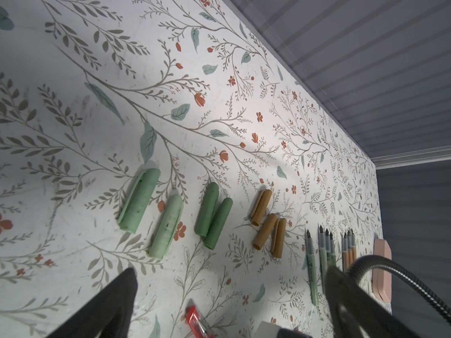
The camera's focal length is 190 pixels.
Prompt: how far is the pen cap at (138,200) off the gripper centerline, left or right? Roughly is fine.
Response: 8 cm to the left

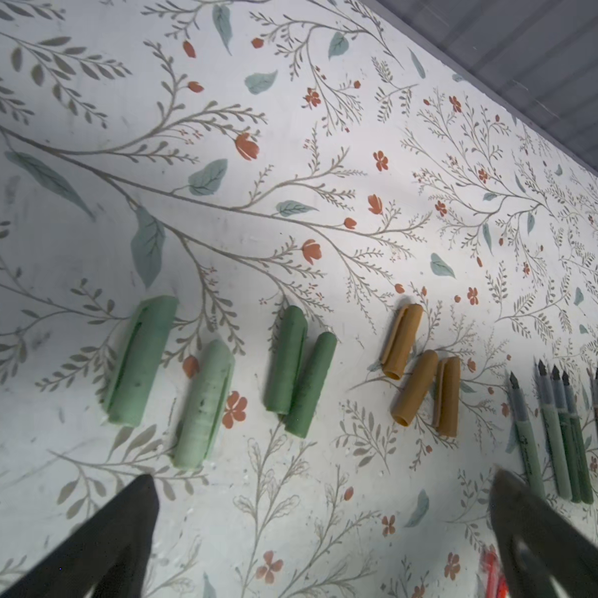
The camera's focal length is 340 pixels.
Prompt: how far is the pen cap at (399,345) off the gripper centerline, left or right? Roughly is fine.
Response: 6 cm to the right

